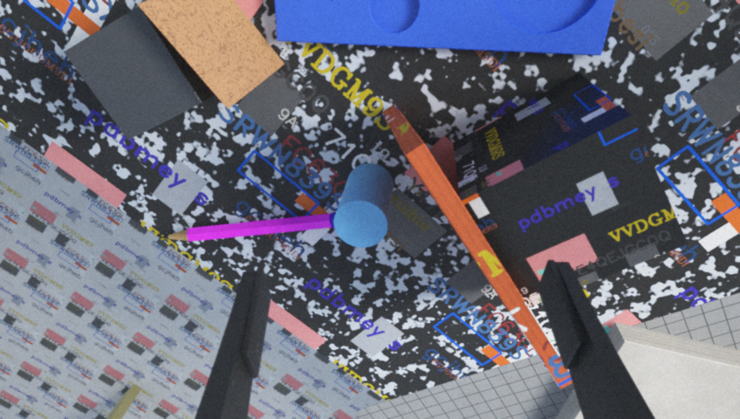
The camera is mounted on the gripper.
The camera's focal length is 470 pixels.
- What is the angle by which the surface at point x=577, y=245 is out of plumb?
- 90 degrees
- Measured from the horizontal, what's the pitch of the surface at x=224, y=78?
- 77 degrees
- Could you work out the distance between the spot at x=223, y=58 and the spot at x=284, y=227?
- 4.5 inches
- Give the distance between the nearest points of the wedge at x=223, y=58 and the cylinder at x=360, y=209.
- 2.8 inches
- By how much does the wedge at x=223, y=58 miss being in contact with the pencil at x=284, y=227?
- 3.4 inches
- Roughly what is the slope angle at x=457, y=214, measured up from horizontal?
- 13 degrees
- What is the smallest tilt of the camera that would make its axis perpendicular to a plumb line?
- 61 degrees
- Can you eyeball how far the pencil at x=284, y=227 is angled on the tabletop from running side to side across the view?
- 10 degrees
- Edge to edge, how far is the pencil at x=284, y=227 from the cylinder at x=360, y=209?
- 0.3 inches
